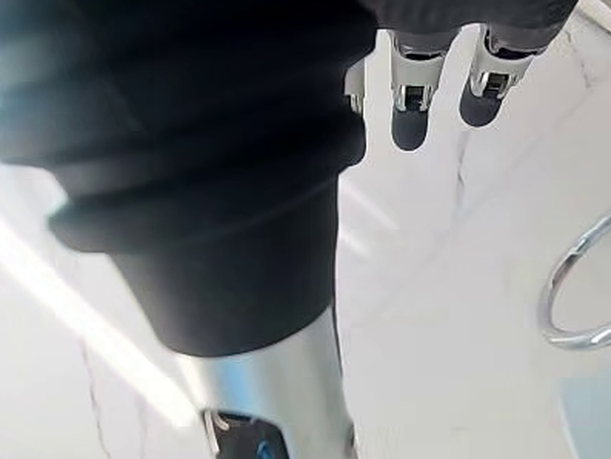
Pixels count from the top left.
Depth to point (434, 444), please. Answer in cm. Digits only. 60.3
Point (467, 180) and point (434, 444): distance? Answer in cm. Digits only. 34.9
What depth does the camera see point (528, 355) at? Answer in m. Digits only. 0.575
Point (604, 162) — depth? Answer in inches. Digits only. 21.8
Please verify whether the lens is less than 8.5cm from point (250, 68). yes
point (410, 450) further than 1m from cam no
